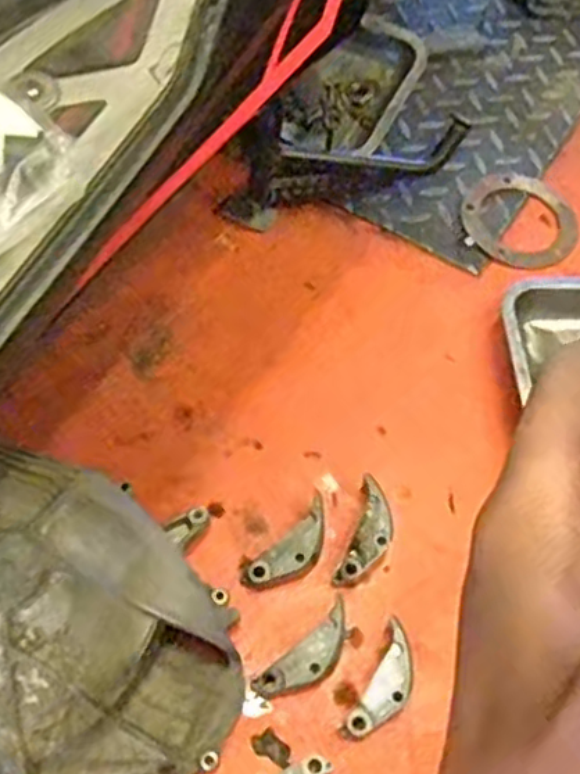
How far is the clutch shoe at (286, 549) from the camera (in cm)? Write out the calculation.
Opposite edges: (241, 581), (323, 500)
Real size parallel to the image plane ≈ 8.8 cm
Size in the image = √((323 − 241)² + (581 − 500)²) = 115 px
Focal length ≈ 820 px
Depth = focal length × real size / size in the image = 820 × 8.8 / 115 = 62.7 cm
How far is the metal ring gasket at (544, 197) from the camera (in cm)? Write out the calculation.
Opposite edges: (460, 222), (578, 222)
Real size parallel to the image plane ≈ 11.9 cm
Size in the image = 578 − 460 = 118 px
Depth = focal length × real size / size in the image = 820 × 11.9 / 118 = 82.7 cm
